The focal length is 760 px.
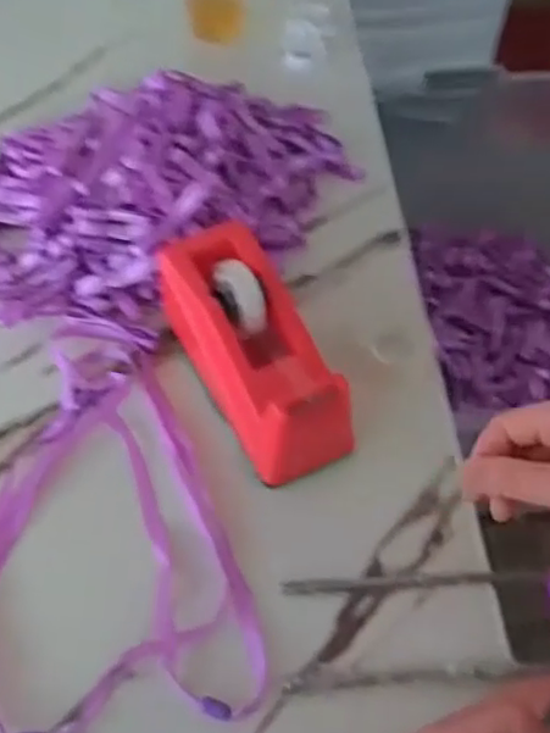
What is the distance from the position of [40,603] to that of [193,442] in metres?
0.127

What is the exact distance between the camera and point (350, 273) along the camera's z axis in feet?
1.784

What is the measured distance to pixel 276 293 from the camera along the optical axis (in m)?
0.452

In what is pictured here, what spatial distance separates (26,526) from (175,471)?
90 mm

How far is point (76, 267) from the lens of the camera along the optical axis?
520 millimetres

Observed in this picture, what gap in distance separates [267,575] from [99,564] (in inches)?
3.64

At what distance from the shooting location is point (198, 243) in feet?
1.531

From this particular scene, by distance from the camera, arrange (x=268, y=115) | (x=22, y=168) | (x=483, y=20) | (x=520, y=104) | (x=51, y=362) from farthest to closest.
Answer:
(x=483, y=20), (x=520, y=104), (x=268, y=115), (x=22, y=168), (x=51, y=362)

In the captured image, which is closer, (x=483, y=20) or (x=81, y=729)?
(x=81, y=729)

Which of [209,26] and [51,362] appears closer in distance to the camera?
[51,362]

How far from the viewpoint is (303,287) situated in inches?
21.27

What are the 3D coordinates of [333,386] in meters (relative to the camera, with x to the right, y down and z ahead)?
(0.030, 0.012, 0.402)

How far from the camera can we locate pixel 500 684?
1.232 ft

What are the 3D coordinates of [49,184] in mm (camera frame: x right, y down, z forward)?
(-162, -128, 541)

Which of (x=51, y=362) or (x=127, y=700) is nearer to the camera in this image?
(x=127, y=700)

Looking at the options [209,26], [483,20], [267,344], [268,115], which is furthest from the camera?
[483,20]

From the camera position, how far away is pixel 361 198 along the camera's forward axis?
1.949 ft

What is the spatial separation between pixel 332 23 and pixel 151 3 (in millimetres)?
164

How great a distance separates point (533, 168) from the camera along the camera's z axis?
1011 mm

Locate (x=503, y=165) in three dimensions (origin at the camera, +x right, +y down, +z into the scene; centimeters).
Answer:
(29.6, -25.9, 104.2)

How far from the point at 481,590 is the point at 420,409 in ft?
0.384

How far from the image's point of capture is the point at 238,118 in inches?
24.19

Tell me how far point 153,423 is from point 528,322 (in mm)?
551
